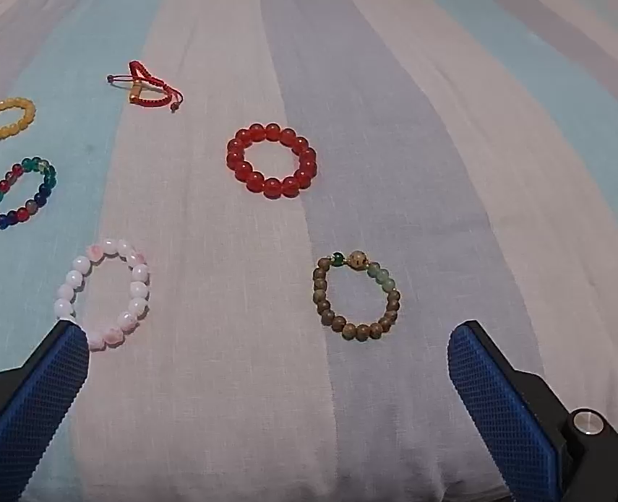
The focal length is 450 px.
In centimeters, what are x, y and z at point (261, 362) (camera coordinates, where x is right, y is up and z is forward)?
(-2.6, -6.3, 24.6)

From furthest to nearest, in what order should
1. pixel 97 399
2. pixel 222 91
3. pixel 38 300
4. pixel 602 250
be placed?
pixel 222 91, pixel 602 250, pixel 38 300, pixel 97 399

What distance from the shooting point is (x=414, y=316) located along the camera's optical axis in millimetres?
274

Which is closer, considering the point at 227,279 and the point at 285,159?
the point at 227,279

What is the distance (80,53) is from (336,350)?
1.410ft

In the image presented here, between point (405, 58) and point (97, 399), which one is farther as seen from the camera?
point (405, 58)

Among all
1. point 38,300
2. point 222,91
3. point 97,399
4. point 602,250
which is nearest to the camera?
point 97,399

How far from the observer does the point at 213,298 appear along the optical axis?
0.871 ft

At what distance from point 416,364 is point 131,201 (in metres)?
0.222

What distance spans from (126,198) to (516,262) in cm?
28.9

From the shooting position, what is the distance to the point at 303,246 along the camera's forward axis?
297mm

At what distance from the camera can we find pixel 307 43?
47.2 cm

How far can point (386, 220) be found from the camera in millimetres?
317

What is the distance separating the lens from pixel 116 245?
27.6 cm

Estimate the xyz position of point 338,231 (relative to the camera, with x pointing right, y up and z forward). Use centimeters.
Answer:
(2.0, 1.3, 30.7)

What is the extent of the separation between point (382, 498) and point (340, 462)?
0.039m

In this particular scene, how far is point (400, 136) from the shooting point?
0.377m

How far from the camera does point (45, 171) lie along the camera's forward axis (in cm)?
30.3

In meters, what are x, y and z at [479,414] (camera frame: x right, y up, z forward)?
(0.041, -0.040, 0.097)

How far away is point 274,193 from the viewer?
0.320 m

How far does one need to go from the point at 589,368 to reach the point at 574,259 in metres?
0.093

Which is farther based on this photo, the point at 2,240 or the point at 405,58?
the point at 405,58

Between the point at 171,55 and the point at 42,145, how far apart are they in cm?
18.0
